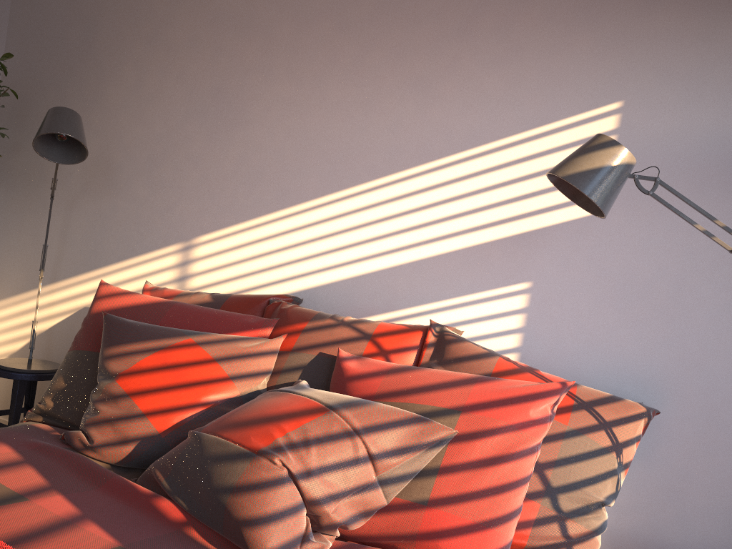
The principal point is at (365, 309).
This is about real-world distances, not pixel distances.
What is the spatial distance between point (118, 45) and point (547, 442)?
2.78 metres

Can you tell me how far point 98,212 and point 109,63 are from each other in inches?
29.4

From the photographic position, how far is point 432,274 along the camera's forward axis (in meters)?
2.40

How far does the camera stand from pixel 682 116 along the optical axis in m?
2.04

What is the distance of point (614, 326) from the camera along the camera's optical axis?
2.12m

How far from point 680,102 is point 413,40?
100 cm

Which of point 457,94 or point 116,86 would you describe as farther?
point 116,86

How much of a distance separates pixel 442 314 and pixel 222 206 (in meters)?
1.15

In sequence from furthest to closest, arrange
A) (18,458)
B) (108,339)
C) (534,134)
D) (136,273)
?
1. (136,273)
2. (534,134)
3. (108,339)
4. (18,458)

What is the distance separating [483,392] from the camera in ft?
5.64

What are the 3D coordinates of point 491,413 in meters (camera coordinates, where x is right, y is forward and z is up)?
(0.33, 1.66, -0.27)

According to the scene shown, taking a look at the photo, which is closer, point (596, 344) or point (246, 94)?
point (596, 344)

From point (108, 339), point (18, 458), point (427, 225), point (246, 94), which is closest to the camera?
point (18, 458)

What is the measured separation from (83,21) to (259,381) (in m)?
2.38

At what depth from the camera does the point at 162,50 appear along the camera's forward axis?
302cm

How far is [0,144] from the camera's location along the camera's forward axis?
3524 millimetres

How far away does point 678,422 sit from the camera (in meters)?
2.02

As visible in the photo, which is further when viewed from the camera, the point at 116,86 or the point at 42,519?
the point at 116,86

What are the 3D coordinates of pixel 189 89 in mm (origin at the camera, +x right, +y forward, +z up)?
(-822, 2942, 1021)

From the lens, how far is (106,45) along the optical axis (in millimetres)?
3184

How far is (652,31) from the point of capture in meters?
2.09

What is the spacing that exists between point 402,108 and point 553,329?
1.03 metres

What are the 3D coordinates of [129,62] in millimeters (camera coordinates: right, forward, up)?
(-1166, 3113, 1214)
